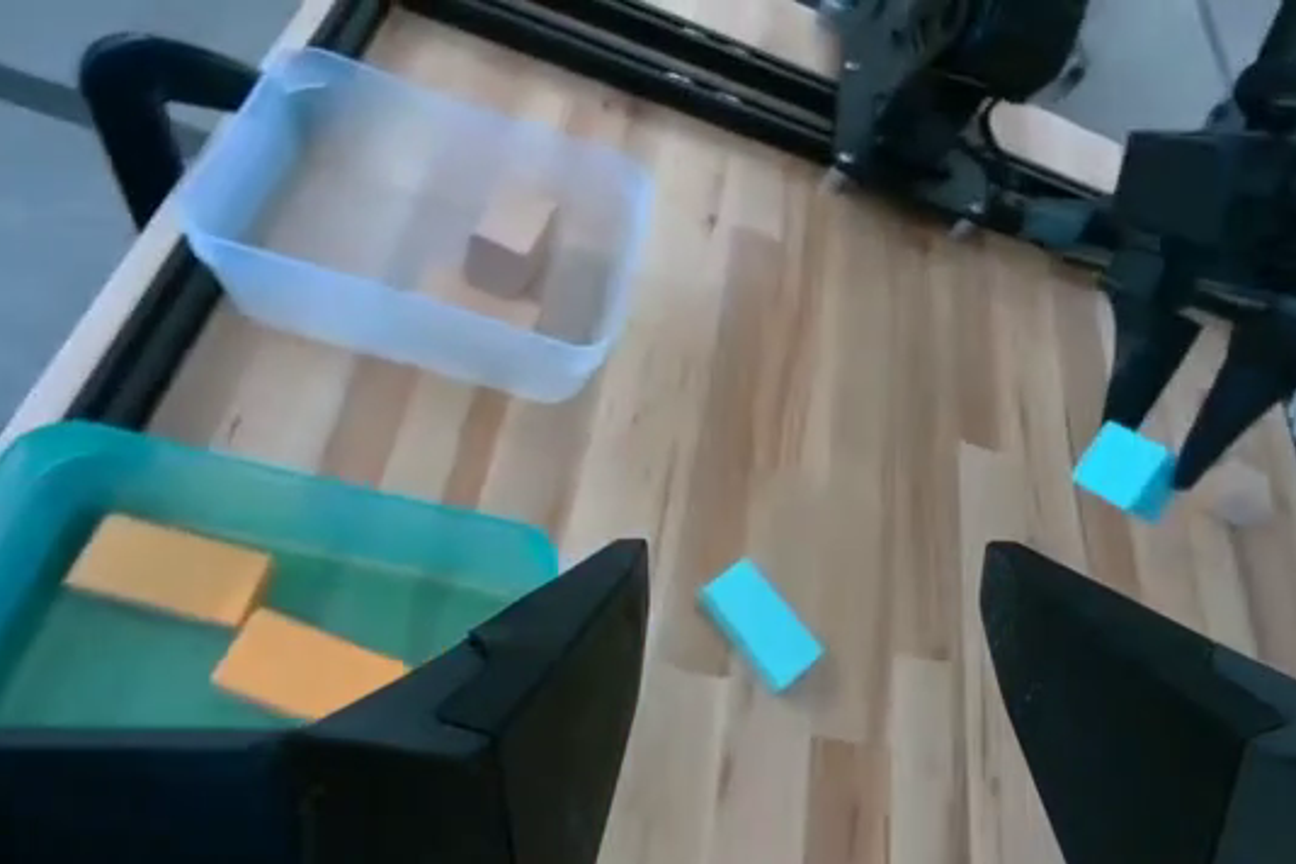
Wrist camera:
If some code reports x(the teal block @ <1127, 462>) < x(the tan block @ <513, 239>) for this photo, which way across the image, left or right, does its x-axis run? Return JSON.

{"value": "left"}

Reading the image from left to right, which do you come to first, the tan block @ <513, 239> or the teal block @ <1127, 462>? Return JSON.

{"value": "the tan block"}

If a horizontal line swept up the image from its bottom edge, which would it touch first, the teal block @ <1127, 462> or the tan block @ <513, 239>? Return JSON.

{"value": "the teal block"}

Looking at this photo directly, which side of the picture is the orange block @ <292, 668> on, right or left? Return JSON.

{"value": "left"}

